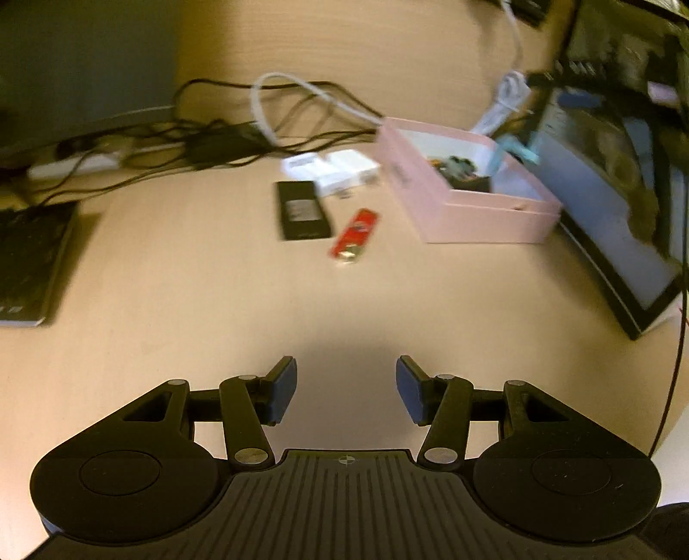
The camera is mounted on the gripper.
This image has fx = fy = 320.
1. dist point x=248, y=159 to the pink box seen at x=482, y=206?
~0.292 m
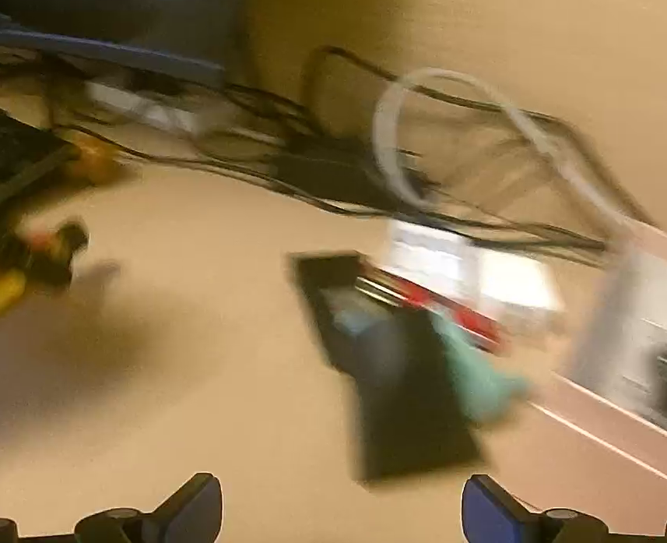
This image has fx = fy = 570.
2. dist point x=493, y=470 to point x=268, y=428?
~0.103 m
